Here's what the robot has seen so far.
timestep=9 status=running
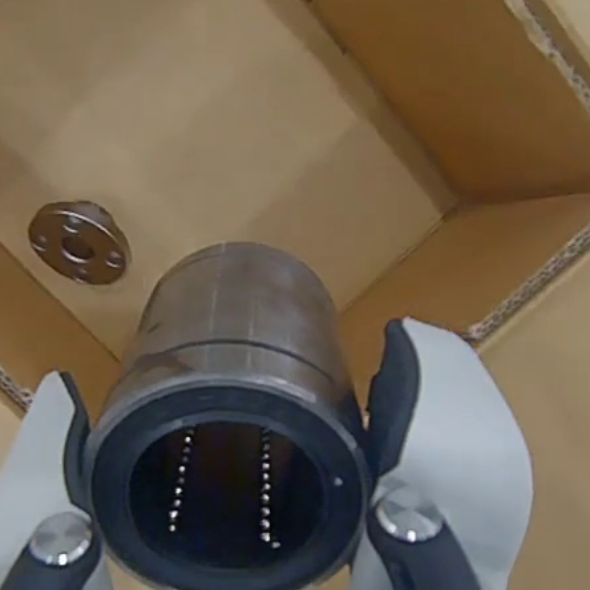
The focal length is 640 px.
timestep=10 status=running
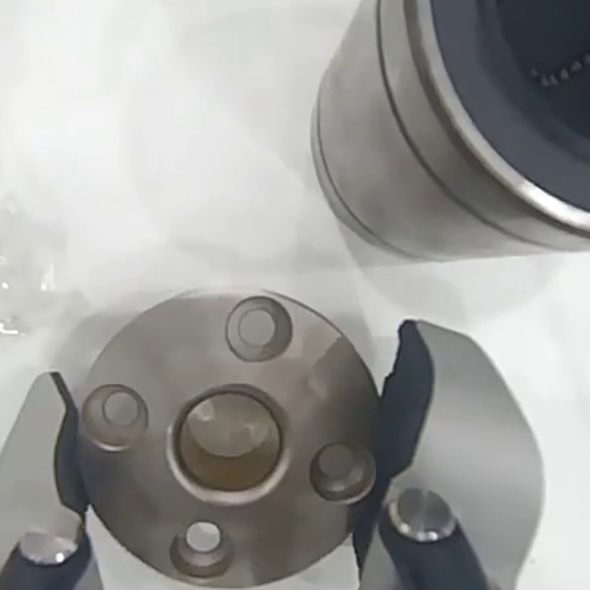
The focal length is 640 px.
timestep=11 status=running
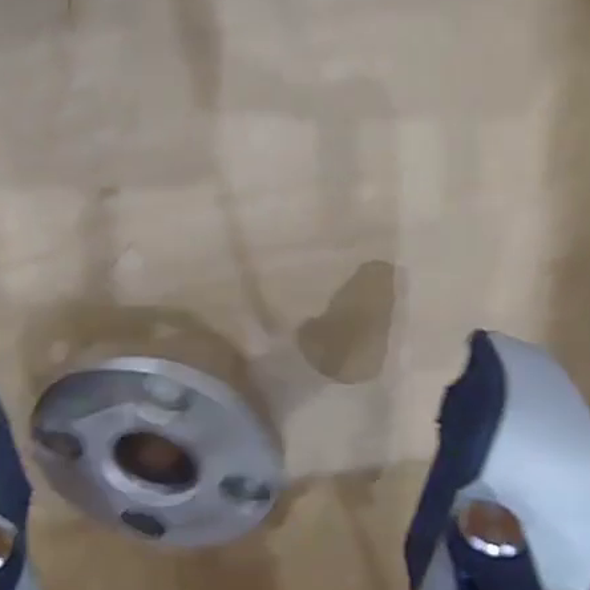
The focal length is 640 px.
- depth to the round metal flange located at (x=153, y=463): 0.153 metres.
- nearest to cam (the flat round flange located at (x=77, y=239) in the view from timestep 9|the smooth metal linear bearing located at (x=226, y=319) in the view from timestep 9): The smooth metal linear bearing.
